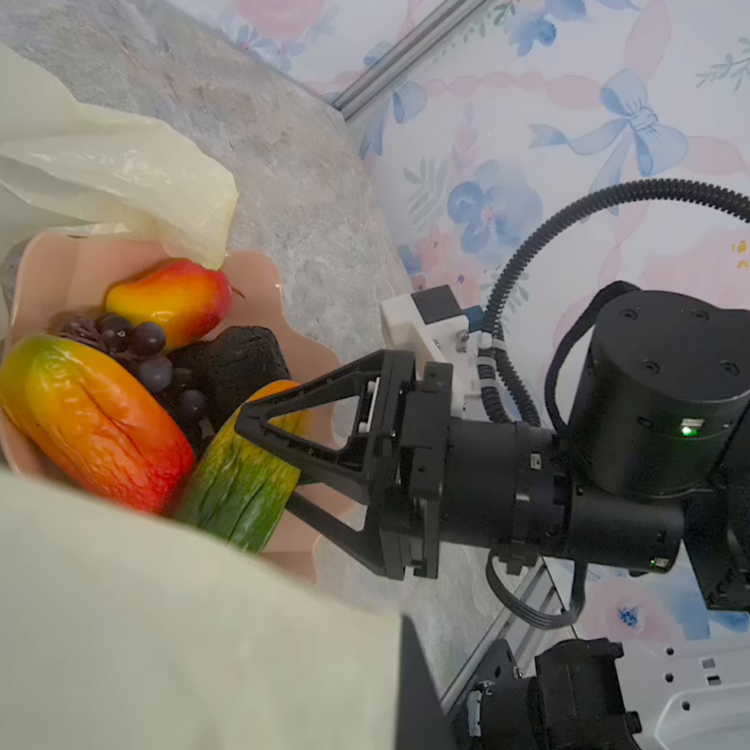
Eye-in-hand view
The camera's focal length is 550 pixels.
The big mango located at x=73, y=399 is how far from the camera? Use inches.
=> 8.9
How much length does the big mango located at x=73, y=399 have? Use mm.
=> 93
